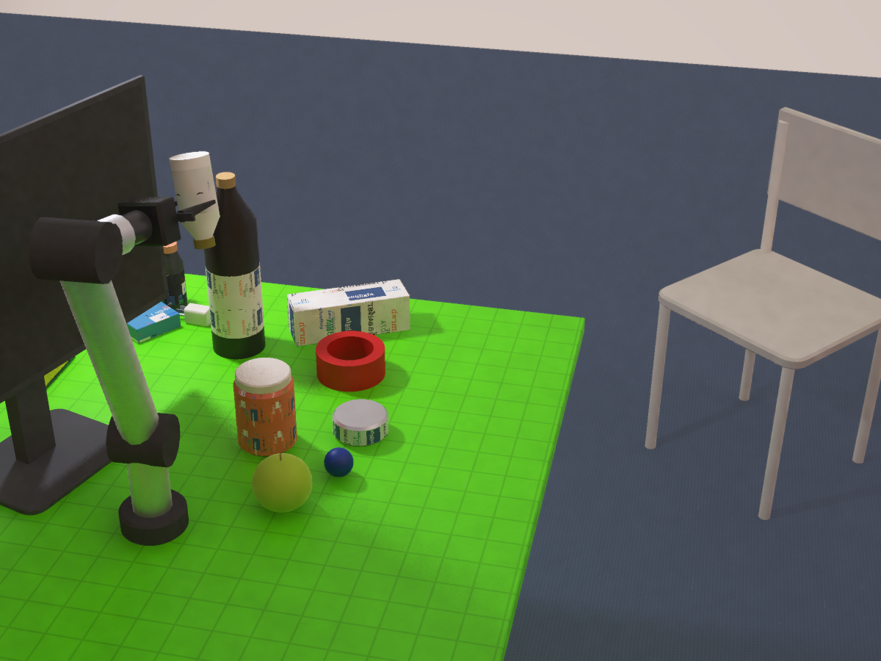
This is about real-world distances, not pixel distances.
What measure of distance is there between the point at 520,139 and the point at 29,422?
371.2 centimetres

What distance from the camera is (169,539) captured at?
1.735 meters

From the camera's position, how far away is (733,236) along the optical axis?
14.914ft

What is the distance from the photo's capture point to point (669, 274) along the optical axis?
14.071ft

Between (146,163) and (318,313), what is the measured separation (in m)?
0.408

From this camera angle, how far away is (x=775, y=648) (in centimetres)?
277.7

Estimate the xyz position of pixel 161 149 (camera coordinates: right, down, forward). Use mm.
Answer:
(-1124, -728, 5207)

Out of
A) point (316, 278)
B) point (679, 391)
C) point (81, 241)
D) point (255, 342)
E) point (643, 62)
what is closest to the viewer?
point (81, 241)

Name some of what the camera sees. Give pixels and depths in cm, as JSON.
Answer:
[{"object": "box", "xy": [153, 322], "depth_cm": 220.3}, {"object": "bottle", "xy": [175, 277], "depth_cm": 226.0}]

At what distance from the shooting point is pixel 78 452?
74.94 inches

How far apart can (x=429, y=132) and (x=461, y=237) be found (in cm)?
100.9

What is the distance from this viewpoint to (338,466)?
6.054 feet

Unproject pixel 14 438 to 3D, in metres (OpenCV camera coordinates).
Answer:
(-0.614, 0.156, 1.865)

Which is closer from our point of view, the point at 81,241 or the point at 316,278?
the point at 81,241

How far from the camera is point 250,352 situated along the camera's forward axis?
215.6 cm

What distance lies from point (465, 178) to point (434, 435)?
3105 mm

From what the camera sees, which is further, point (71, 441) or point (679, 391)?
point (679, 391)

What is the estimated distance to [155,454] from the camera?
5.460 feet
